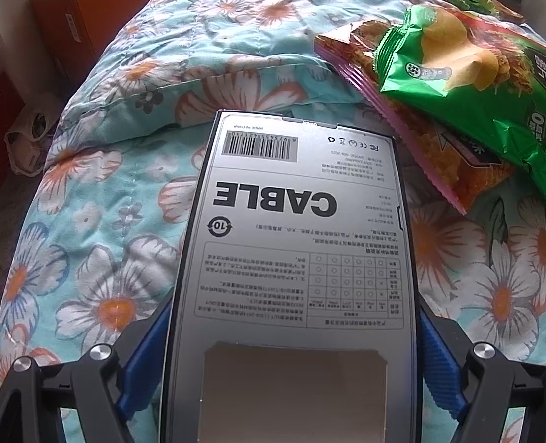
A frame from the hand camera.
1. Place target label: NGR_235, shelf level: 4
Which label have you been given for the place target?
The place target label is NGR_235.
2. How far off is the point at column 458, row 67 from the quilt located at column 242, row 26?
Best guess: 0.157 metres.
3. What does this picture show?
It shows a printed cable box between two dark gripper fingers on a flowery cloth, with some colourful packets nearby.
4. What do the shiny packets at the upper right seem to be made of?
They seem to be made of thin, glossy plastic film.
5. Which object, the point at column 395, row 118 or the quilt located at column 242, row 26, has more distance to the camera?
The quilt located at column 242, row 26, it's more distant.
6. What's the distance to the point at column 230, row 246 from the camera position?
Looks like 0.097 metres.
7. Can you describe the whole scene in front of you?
A flat box with upside-down printing lies on a light blue floral cloth, with my gripper's fingers on either side of it. Shiny snack-style packets, one of them bright green, sit at the upper right. Something reddish-brown is visible in the top left corner.
